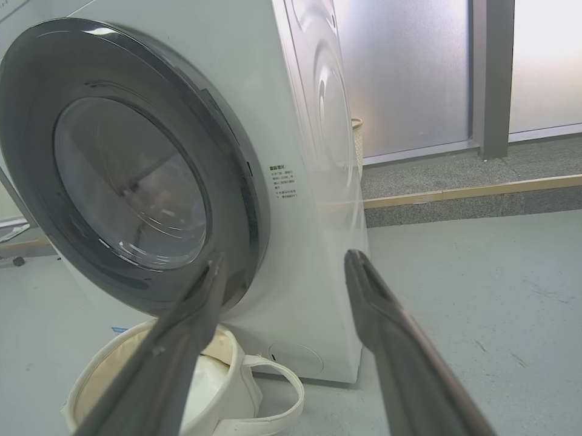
Report the depth value at the spot at x=279, y=135. Report lengths in inches. A rough figure will do. Answer in a sentence.
Answer: The spot at x=279, y=135 sits about 14 inches away.
Quick one: depth of the spot at x=431, y=92 in inches? A rough figure will do. Tell me briefly.
Answer: Roughly 42 inches.
Could you estimate how far the washer at x=299, y=122 is from the camera in inches? A rough figure will do. Answer in a sentence.
Answer: The camera is 14 inches from the washer at x=299, y=122.
